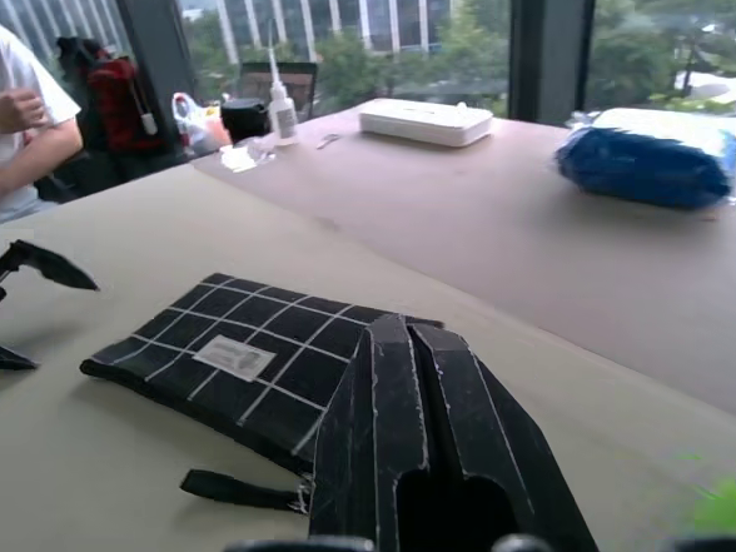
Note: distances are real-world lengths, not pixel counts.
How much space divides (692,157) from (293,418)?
385 millimetres

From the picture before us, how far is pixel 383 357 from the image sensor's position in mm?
76

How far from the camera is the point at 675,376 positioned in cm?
26.7

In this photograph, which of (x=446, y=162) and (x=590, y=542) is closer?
(x=590, y=542)

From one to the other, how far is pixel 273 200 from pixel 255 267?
0.538 ft

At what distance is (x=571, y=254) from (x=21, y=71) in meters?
1.063

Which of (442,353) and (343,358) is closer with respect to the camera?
(442,353)

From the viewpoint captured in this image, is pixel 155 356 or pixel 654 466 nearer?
pixel 654 466

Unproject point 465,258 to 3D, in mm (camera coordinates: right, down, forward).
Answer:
(79, -14, 403)

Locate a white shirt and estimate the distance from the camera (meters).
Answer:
(51,95), 0.971 meters

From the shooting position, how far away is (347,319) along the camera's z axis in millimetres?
336

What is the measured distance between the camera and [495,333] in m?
0.317

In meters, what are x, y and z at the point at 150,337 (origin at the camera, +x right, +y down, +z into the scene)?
(-0.152, 0.043, 0.346)

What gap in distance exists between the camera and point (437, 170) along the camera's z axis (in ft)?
1.928

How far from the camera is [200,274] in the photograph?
433mm

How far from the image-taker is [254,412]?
0.272 meters

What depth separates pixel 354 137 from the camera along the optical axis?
0.751m

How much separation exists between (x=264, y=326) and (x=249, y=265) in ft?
0.364
